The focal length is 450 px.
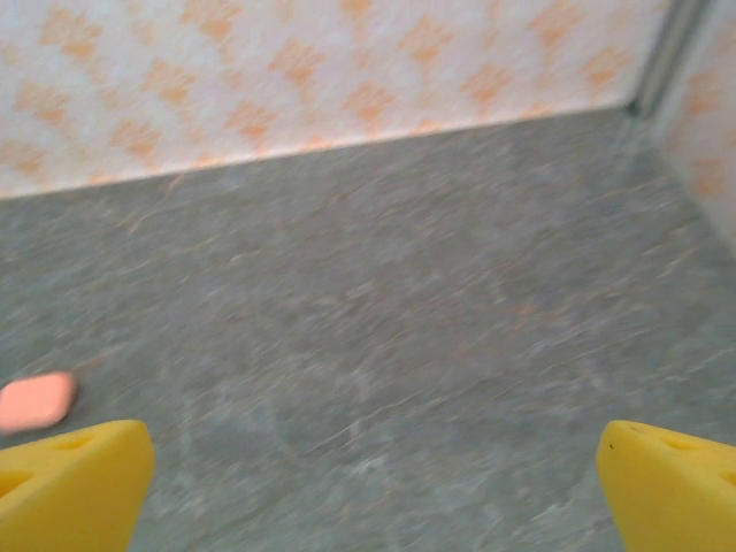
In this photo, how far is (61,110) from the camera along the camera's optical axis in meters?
0.50

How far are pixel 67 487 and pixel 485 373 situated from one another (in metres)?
0.33

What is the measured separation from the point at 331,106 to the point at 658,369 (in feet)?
1.41

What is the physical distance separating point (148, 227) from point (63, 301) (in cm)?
11.3

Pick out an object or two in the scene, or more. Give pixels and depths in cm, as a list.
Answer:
- back wall (345, 69): 50.4 cm
- coral case (37, 400): 36.7 cm

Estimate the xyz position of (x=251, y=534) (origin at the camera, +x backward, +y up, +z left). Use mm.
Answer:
(-312, -183, 85)

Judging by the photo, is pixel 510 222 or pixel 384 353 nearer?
pixel 384 353

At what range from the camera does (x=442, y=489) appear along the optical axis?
317 millimetres

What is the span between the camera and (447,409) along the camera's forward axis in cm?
35.0

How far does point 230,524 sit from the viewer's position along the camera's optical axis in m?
0.32

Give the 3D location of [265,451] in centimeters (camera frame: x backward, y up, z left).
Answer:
(-34.4, -13.8, 8.3)

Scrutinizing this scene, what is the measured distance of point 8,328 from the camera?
437 mm

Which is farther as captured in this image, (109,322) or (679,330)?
(109,322)

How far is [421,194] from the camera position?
0.49m

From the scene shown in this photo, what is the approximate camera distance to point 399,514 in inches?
12.21

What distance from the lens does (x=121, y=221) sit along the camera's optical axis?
20.16 inches

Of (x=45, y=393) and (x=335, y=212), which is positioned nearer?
(x=45, y=393)

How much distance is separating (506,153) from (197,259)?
36.1cm
